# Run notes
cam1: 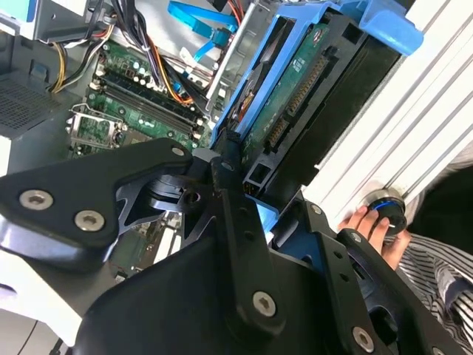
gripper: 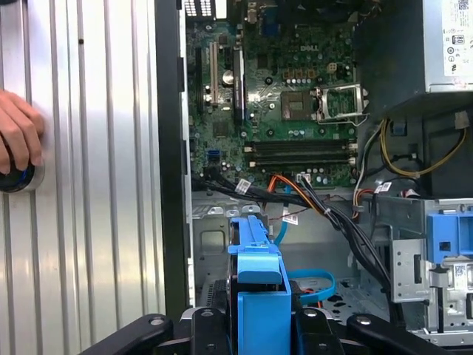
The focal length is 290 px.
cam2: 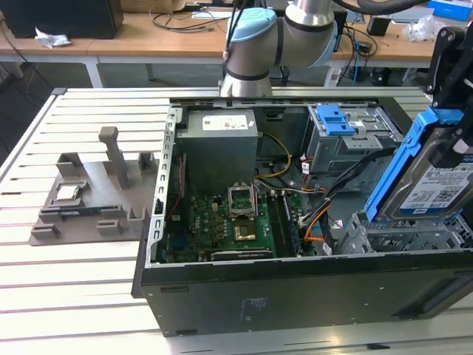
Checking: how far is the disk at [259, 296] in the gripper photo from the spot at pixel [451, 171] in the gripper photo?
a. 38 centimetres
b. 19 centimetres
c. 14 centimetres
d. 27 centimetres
a.
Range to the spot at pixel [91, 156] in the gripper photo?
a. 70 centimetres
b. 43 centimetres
b.
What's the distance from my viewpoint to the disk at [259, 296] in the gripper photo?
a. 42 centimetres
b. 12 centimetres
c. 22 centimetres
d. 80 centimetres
b.
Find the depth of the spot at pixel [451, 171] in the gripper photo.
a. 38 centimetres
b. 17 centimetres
a.
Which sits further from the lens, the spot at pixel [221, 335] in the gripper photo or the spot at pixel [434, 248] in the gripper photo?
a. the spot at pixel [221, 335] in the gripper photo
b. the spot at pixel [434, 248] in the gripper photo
b.
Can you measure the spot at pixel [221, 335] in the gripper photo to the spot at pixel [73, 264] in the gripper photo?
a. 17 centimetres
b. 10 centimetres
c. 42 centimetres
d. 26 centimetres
c.
